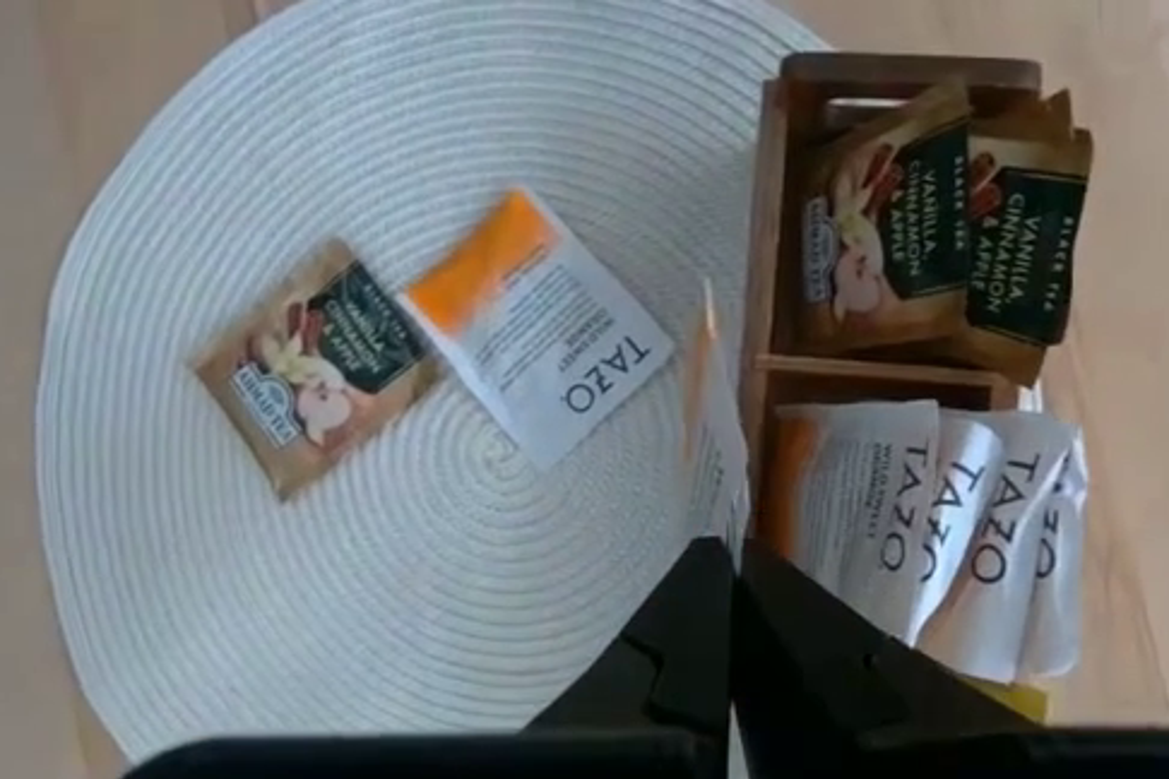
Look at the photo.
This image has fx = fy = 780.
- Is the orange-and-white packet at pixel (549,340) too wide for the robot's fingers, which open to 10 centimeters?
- no
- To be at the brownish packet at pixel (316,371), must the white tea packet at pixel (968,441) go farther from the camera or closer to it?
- farther
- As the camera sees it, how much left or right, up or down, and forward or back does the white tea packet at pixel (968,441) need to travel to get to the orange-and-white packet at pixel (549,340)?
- left 11.6 centimeters, then up 3.5 centimeters, then forward 8.1 centimeters
